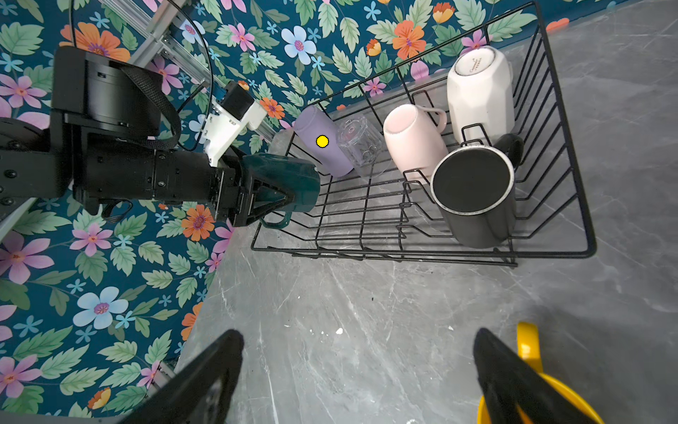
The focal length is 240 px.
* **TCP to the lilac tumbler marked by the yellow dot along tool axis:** 40 centimeters.
